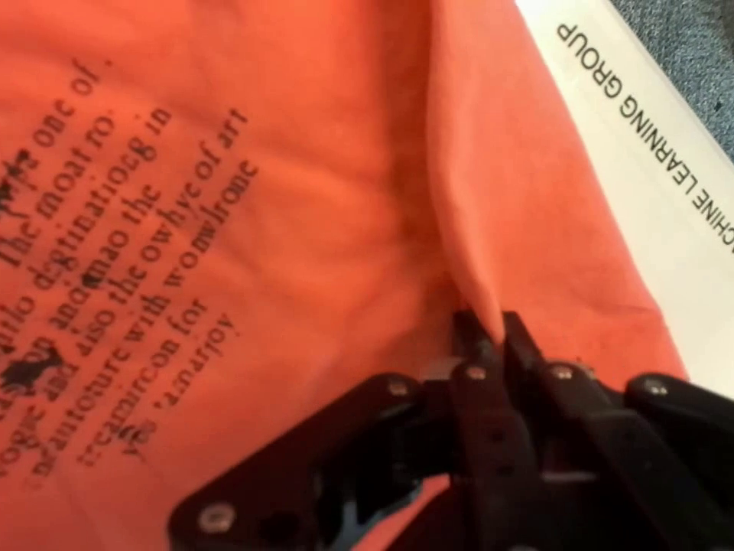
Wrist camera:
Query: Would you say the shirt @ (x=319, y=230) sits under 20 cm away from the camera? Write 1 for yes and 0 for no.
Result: 1
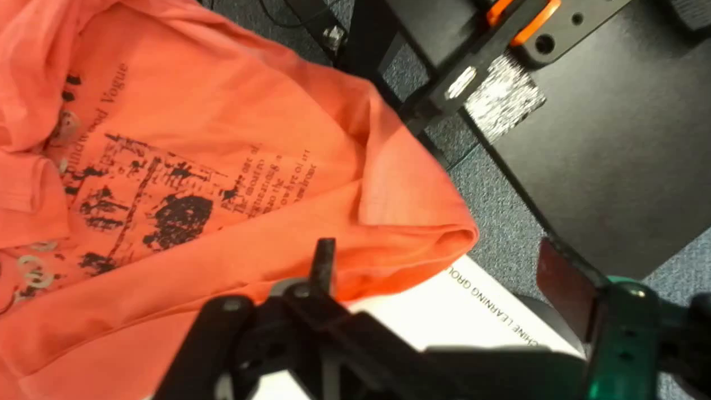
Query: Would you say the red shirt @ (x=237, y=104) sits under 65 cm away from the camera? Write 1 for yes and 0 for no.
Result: 1
